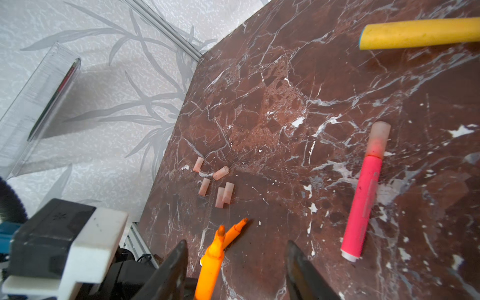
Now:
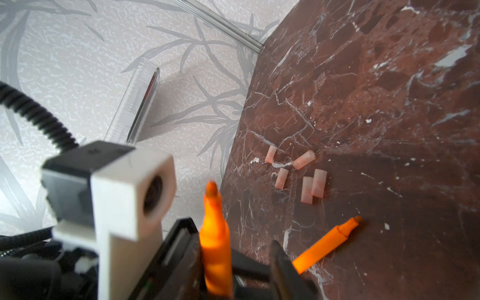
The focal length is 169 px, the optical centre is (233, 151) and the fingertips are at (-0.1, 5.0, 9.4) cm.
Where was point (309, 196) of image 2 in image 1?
[221, 203]
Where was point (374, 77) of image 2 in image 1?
[266, 120]
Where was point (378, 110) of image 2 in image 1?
[265, 144]
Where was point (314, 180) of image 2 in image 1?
[225, 190]
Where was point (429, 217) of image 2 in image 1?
[277, 217]
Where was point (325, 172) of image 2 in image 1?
[233, 184]
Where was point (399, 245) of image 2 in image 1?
[263, 234]
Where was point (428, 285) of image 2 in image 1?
[271, 256]
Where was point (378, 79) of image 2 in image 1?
[268, 122]
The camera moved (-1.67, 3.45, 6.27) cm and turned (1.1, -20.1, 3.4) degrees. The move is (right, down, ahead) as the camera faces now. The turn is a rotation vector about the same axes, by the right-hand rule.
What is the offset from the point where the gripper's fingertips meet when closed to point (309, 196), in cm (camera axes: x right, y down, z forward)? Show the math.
Match in image 1: (221, 203)
Lens distortion: small
With the camera's turn undone = (221, 203) rotated by (-1.1, 20.1, -3.4) degrees = (285, 208)
Disparity in x = 285 - 309 = -24 px
Pixels from centre = 285 - 233 = 52 px
Depth = (focal length × move right - pixels from centre × move ahead) / disparity = (169 × (-1.67) - 52 × 6.27) / (-24) = (-282.23 - 326.04) / (-24) = -608.27 / (-24) = 25.3 cm
Right of the camera ≈ 11.4 cm
Down from the camera ≈ 6.4 cm
Offset = (right, down, depth) - fingertips = (11.4, 6.4, 25.3) - (-0.1, 5.0, 9.4) = (11.5, 1.4, 15.9) cm
Is that point where the fingertips would close? no
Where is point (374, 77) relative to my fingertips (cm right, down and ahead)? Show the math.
Match in image 1: (266, 120)
Lens distortion: small
With the camera's turn undone = (266, 120) rotated by (-1.1, 20.1, -3.4) degrees = (333, 115)
Disparity in x = 333 - 374 = -41 px
Pixels from centre = 333 - 233 = 100 px
Depth = (focal length × move right - pixels from centre × move ahead) / disparity = (169 × (-1.67) - 100 × 6.27) / (-41) = (-282.23 - 627) / (-41) = -909.23 / (-41) = 22.2 cm
Right of the camera ≈ 18.5 cm
Down from the camera ≈ -9.2 cm
Offset = (right, down, depth) - fingertips = (18.5, -9.2, 22.2) - (-0.1, 5.0, 9.4) = (18.6, -14.2, 12.8) cm
Is that point where the fingertips would close? no
